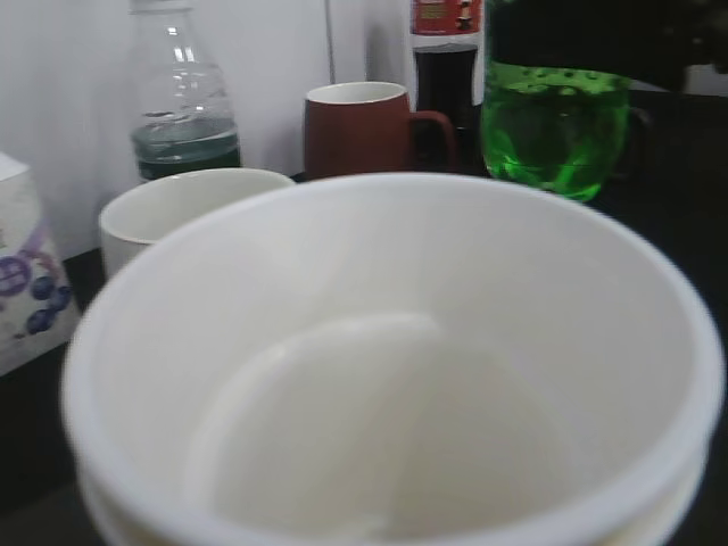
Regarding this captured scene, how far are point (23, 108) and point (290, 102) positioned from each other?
0.702ft

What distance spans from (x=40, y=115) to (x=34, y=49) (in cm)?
3.9

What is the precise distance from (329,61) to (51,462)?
0.411 meters

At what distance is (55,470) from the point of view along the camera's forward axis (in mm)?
209

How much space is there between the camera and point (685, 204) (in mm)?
381

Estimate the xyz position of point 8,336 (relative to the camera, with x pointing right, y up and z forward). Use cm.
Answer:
(-16.5, -3.8, 26.3)

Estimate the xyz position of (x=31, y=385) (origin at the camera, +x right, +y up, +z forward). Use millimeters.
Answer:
(-149, -59, 254)

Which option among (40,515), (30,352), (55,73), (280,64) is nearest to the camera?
(40,515)

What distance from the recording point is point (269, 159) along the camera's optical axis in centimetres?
49.2

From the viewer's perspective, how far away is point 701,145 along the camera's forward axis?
1.580ft

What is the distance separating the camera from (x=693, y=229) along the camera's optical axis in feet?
1.145

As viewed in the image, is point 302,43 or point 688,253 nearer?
point 688,253

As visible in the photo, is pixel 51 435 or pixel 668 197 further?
pixel 668 197

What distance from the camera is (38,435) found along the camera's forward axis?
22.6 centimetres

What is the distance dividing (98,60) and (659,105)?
1.758 ft

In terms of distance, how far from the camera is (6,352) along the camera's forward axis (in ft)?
0.863

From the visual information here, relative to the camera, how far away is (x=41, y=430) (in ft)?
0.748

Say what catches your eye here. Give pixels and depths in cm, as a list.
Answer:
- dark red mug (357, 126): 38.9 cm
